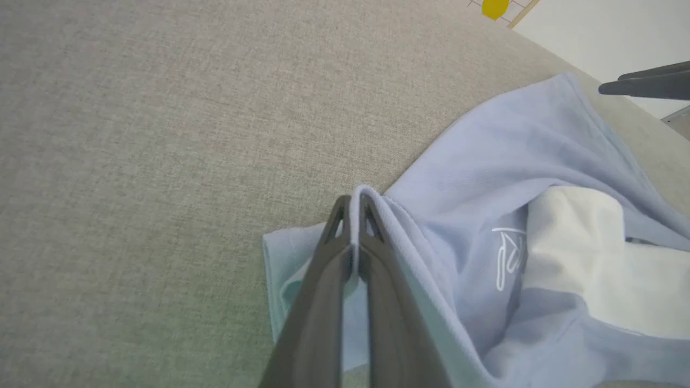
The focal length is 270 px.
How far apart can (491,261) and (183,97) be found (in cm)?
19.0

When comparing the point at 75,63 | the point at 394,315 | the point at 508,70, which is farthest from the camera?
the point at 508,70

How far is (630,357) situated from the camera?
14.8 cm

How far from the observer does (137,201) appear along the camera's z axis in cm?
11.2

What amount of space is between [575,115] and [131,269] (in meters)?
0.36

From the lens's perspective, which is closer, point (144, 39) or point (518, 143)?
point (144, 39)

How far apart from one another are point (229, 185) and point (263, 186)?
1.5 cm

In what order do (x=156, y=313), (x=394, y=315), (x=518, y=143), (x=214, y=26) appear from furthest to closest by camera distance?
(x=518, y=143) → (x=214, y=26) → (x=156, y=313) → (x=394, y=315)

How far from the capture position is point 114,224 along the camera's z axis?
0.349 ft

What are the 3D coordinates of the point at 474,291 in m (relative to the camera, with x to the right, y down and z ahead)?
(0.072, 0.058, 0.145)

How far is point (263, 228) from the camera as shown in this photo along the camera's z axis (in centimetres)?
12.3

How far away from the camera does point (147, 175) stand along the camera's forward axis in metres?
0.12

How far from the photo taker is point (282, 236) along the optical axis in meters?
0.12

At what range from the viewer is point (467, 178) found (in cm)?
17.2

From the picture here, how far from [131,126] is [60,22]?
7.9 centimetres

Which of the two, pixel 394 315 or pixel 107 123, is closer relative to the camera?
pixel 394 315

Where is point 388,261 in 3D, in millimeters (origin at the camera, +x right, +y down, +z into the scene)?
(13, 22, 75)

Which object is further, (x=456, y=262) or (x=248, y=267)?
(x=456, y=262)

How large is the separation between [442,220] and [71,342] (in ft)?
0.55

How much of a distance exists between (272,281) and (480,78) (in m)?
0.23

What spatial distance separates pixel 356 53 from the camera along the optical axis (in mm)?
184

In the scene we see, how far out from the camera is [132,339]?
0.10 m

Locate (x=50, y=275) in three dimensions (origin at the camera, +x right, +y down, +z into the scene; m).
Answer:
(-0.111, 0.034, 0.095)
